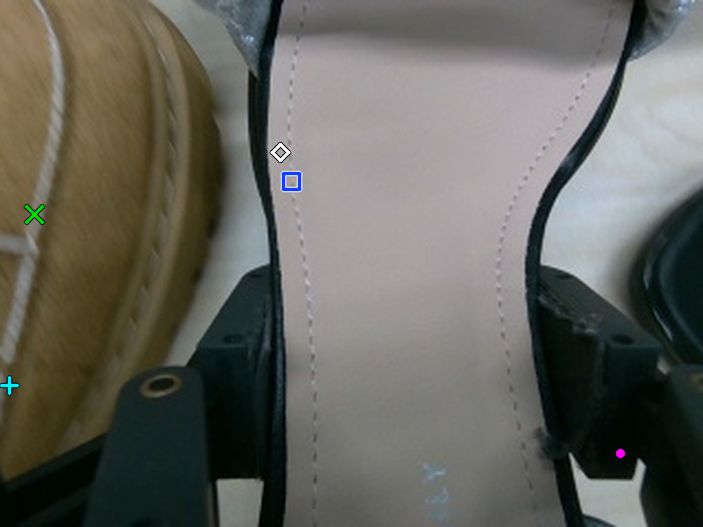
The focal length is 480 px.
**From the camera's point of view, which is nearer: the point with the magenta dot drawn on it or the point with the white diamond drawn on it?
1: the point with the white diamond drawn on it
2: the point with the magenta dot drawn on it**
2: the point with the magenta dot drawn on it

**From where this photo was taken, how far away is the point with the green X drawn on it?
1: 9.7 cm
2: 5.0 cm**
1: 9.7 cm

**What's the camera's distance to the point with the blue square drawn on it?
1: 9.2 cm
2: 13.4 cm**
1: 9.2 cm

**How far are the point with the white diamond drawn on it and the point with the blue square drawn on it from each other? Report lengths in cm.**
0.6 cm

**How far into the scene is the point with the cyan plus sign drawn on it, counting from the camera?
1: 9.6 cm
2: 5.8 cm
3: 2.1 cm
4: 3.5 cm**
1: 9.6 cm

